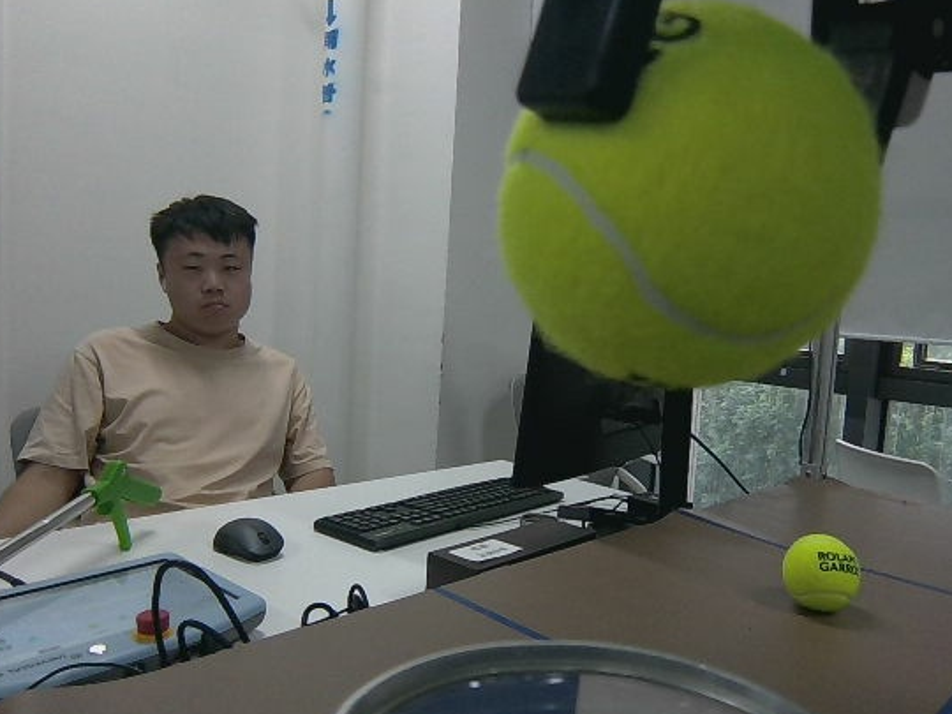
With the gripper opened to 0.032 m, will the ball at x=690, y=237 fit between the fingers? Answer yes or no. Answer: No
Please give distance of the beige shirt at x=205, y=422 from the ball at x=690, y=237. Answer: 1.623 m
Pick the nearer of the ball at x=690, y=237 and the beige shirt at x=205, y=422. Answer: The ball
